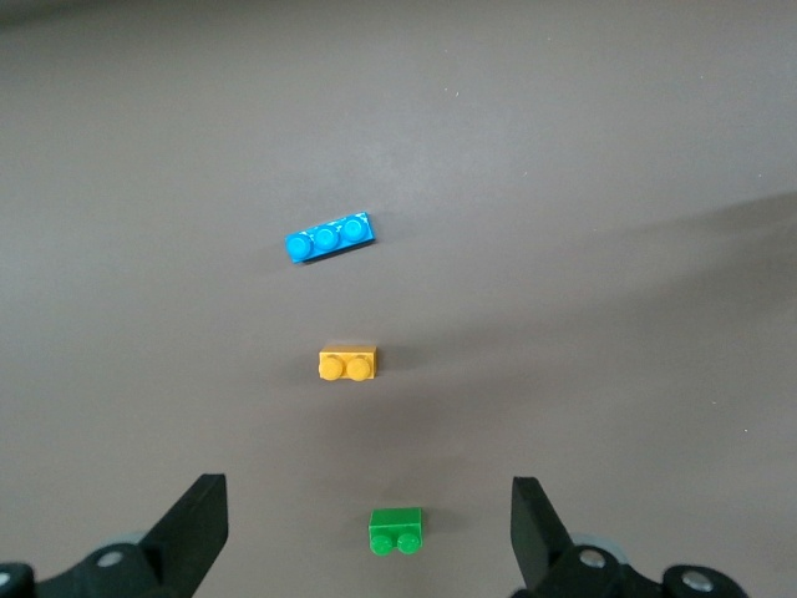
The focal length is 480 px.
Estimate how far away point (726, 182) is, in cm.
55.1
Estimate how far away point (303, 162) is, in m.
0.558
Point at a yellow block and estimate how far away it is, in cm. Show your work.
Location: (353, 361)
Edge pixels: (319, 363), (375, 363)
Size in pixels = 375 − 319 = 56 px
True size ≈ 6.3 cm
Depth = focal length × true size ÷ size in pixels = 480 × 6.3 ÷ 56 = 54.0 cm
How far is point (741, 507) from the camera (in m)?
0.602
